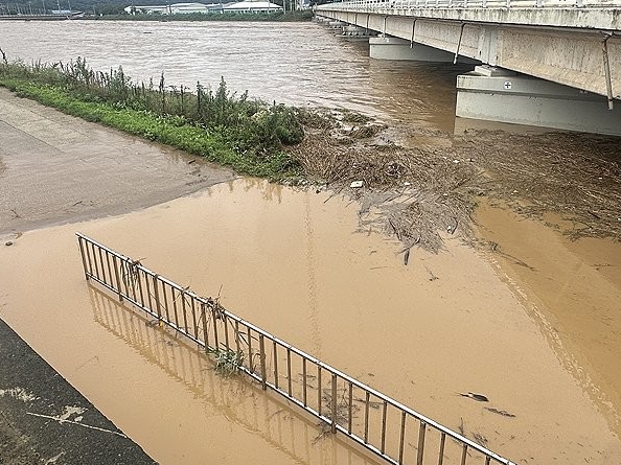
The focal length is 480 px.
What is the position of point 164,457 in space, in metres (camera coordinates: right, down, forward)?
(-1.32, 2.01, 4.57)

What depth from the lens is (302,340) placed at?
236 inches

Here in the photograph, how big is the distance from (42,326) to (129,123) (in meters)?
9.85

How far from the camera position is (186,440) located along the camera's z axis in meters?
4.75

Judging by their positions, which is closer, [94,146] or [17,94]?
[94,146]

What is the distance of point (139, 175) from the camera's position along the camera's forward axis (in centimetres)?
1136

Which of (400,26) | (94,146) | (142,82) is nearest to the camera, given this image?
(94,146)

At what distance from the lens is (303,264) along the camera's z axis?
7.66m

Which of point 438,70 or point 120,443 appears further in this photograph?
point 438,70

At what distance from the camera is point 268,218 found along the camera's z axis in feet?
30.4

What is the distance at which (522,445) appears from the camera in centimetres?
466

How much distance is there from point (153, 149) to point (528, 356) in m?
10.7

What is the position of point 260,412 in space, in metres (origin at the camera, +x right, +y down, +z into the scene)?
(-0.49, 1.76, 4.97)

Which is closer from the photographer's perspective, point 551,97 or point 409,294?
point 409,294

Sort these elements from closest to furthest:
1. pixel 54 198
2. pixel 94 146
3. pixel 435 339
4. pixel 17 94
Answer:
pixel 435 339 < pixel 54 198 < pixel 94 146 < pixel 17 94

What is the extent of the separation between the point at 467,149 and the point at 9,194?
37.7 ft

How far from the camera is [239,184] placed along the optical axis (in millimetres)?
10999

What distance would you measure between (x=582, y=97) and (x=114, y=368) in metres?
15.2

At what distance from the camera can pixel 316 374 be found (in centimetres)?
549

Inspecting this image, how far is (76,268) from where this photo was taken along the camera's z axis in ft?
24.6

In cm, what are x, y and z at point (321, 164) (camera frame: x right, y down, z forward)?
(27, -175, 1204)

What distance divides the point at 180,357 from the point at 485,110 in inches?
579

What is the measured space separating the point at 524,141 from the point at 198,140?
9608mm
